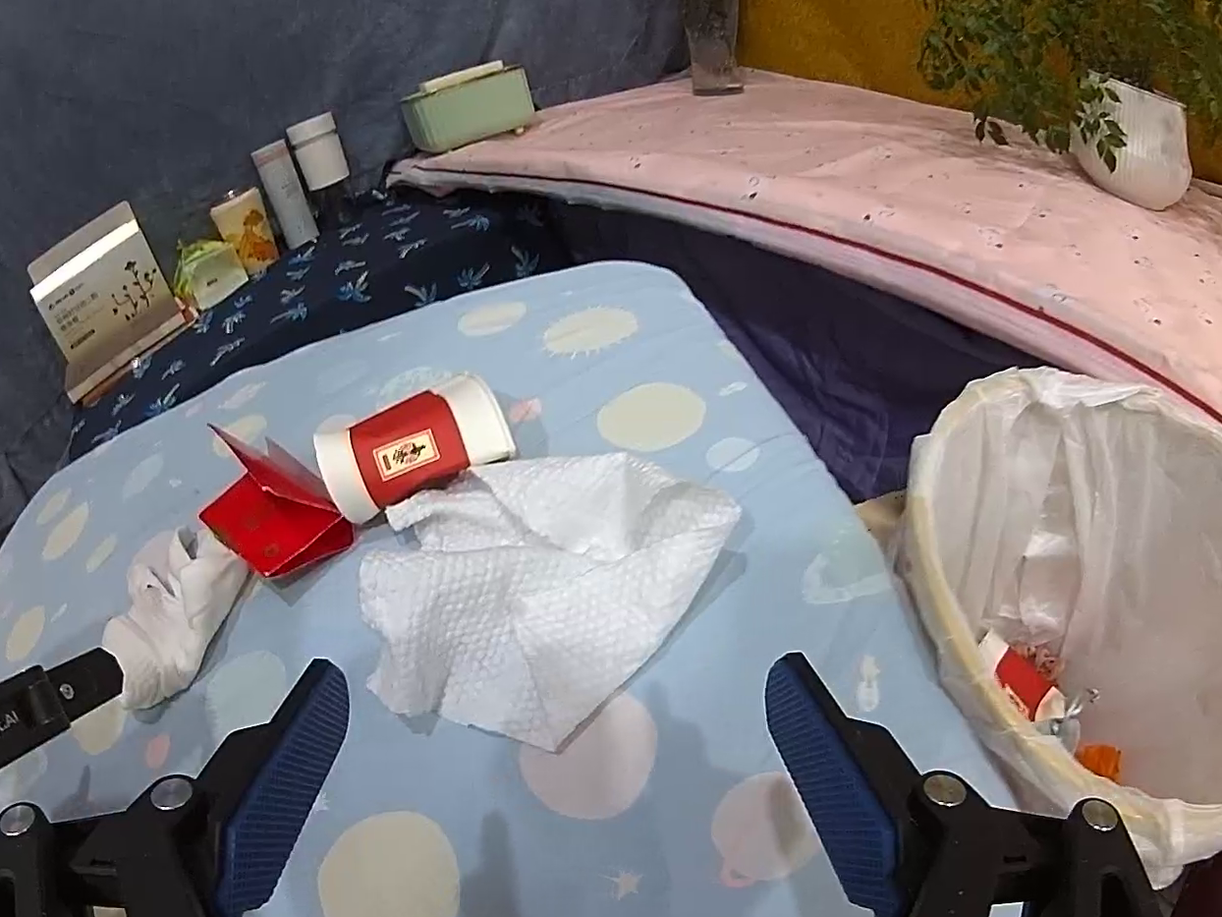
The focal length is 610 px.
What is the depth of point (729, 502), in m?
0.208
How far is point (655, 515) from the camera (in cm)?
22.0
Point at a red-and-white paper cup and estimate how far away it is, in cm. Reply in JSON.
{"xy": [447, 429], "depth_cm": 26.4}
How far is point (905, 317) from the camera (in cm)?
46.8
